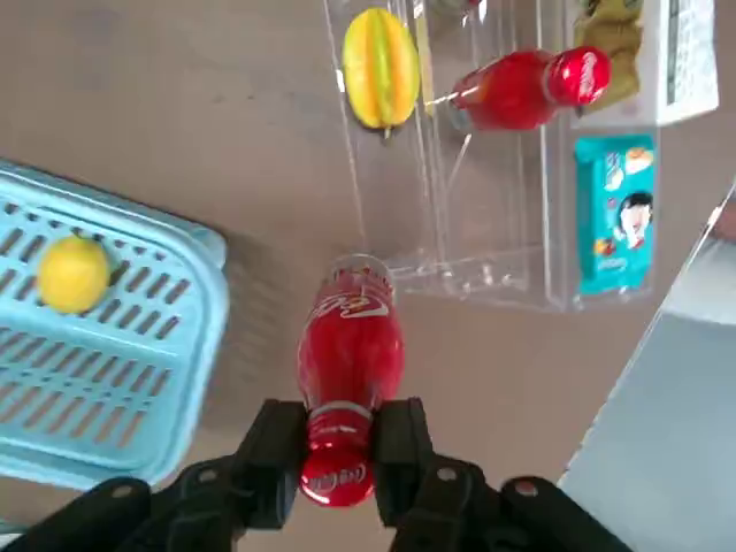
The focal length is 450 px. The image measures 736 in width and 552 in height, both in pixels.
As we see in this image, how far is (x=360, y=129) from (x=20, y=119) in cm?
33.9

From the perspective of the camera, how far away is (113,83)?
438mm

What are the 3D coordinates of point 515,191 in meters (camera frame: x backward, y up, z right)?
(-0.504, 0.102, 0.164)

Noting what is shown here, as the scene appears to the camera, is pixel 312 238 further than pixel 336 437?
Yes

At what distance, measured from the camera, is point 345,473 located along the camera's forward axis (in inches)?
4.81

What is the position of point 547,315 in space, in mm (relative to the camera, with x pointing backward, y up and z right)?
(-555, -44, 221)

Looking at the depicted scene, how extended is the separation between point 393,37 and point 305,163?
0.501ft

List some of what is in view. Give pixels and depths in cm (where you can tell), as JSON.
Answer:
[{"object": "red drink bottle", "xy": [352, 352]}, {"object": "yellow fruit", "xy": [74, 271], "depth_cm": 43.2}, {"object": "rack", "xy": [507, 282], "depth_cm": 53.3}]

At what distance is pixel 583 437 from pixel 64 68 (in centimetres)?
75.3

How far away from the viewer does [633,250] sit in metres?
0.335

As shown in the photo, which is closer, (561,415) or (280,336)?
(280,336)

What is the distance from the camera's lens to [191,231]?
1.564 feet

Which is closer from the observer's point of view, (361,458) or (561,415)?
(361,458)

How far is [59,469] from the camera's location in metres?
0.357

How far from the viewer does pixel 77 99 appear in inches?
17.28

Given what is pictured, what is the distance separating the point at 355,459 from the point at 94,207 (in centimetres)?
27.9

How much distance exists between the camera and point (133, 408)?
1.434 ft

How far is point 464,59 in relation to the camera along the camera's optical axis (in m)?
0.460
